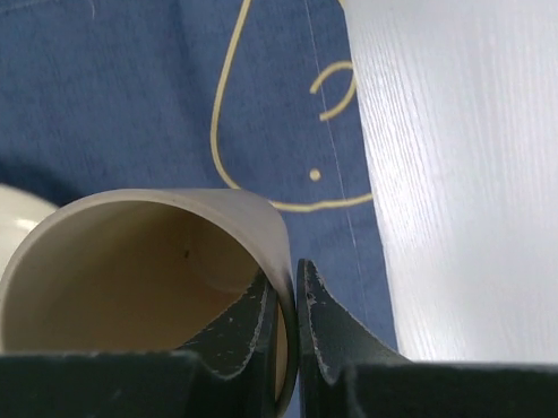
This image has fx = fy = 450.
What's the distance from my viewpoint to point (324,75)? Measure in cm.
27.7
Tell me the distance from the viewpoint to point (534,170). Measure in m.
0.304
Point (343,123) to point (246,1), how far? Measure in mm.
95
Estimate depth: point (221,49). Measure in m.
0.271
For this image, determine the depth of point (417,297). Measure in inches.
13.4
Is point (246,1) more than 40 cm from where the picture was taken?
No.
